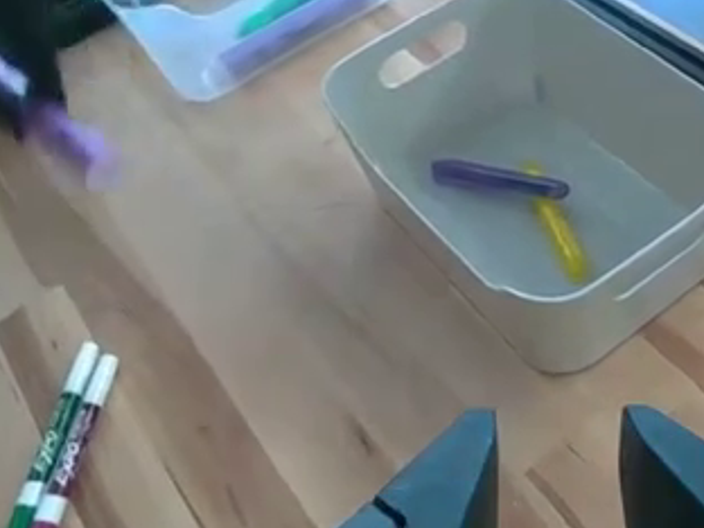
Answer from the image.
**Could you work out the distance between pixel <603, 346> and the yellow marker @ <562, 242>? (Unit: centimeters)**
6.8 centimeters

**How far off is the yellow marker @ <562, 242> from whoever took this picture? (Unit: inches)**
14.8 inches

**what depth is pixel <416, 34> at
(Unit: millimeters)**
406 millimeters

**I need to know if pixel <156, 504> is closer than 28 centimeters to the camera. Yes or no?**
no

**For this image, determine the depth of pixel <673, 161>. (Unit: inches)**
14.2 inches

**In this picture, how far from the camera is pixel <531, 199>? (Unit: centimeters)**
40.7 centimeters

